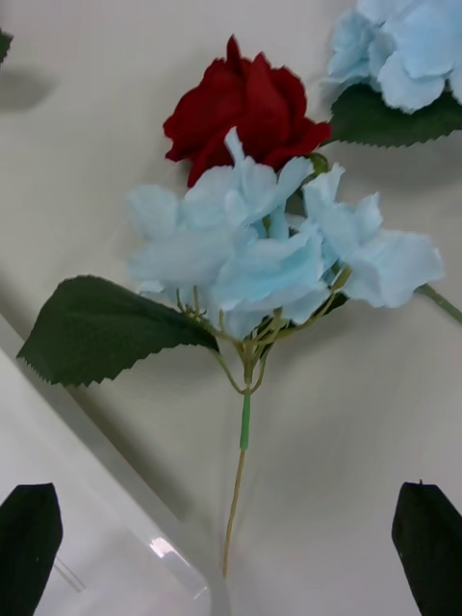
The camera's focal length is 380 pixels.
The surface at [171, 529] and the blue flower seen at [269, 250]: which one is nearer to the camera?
The blue flower seen at [269, 250] is closest.
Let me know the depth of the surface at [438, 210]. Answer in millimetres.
Around 273 millimetres.
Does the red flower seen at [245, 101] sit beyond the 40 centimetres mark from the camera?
No
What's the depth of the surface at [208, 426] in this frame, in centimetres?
25.1 centimetres.
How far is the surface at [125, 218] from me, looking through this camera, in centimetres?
Looks like 23.9 centimetres.
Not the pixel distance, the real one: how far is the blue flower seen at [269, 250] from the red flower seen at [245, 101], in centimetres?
Roughly 8.0 centimetres.
